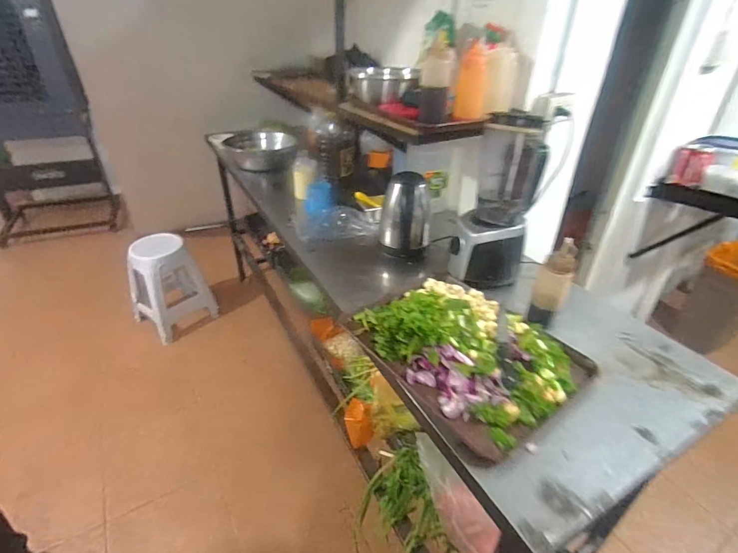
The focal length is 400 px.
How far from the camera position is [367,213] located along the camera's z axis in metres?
1.319

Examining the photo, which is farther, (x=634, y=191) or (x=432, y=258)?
(x=634, y=191)

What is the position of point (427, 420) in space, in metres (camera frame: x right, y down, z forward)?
(0.103, 0.253, 0.694)

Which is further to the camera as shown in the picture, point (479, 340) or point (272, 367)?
point (272, 367)

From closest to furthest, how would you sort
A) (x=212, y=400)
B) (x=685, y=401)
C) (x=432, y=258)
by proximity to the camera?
1. (x=685, y=401)
2. (x=432, y=258)
3. (x=212, y=400)

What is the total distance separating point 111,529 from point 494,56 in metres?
1.970

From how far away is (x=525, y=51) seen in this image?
3.468ft

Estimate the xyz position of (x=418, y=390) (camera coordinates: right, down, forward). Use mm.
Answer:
(93, 216, 753)

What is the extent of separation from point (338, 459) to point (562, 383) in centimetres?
126.8

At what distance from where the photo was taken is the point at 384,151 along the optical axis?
159.2cm

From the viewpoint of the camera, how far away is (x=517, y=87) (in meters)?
1.109

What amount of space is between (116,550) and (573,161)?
2.104 meters

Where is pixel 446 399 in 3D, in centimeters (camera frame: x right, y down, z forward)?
(14.2, 22.4, 72.3)

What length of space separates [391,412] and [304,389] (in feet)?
3.113

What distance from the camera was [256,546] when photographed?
1.413 meters

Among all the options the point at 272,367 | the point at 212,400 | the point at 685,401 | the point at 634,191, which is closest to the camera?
the point at 685,401

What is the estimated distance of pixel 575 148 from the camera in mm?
1387

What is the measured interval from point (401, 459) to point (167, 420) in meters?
1.275

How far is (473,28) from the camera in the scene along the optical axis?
3.912 ft

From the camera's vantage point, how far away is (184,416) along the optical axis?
6.325 ft

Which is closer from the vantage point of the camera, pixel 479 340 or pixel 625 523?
pixel 479 340

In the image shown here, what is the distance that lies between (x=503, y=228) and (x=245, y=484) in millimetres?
1475

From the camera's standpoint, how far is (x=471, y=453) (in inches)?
25.47
